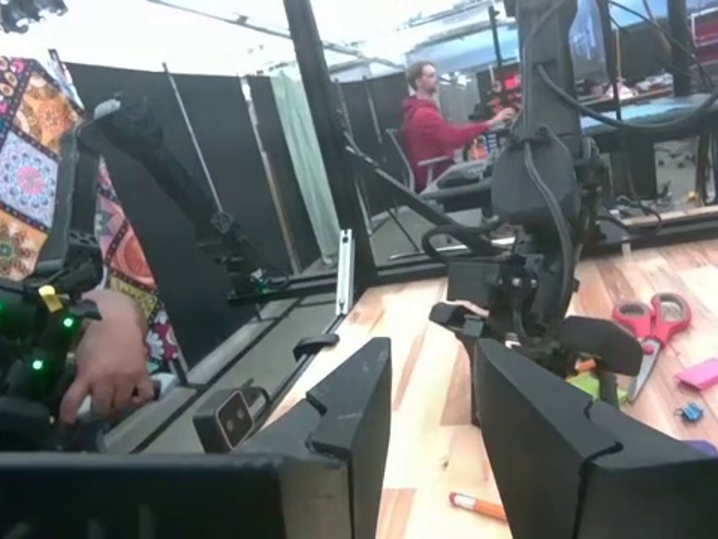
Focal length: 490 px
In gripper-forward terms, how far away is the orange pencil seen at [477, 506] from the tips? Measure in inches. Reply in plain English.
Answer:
The axial distance from the jaws to the orange pencil seen at [477, 506] is 6.0 in.
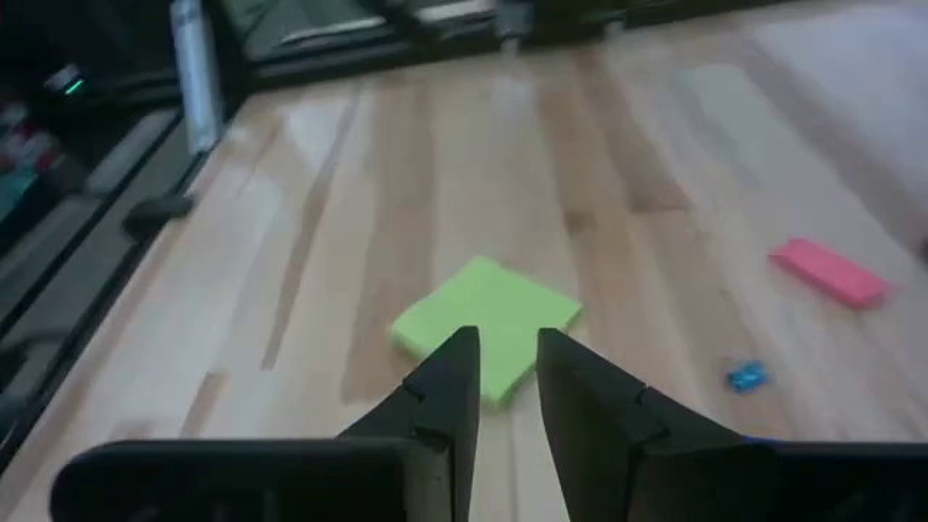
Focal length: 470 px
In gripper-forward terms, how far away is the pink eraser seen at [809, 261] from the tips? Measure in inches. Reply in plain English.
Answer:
The axial distance from the jaws to the pink eraser seen at [809, 261] is 5.5 in.
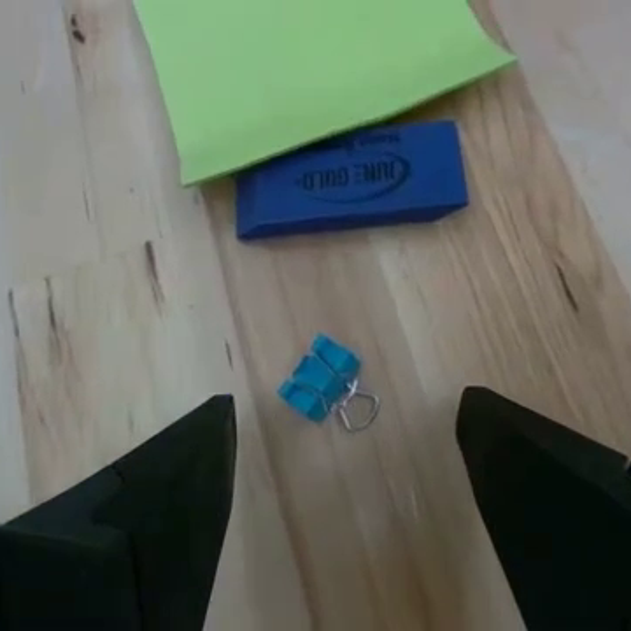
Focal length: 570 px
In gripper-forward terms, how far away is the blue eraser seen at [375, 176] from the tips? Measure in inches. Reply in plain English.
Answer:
The axial distance from the jaws to the blue eraser seen at [375, 176] is 0.6 in.
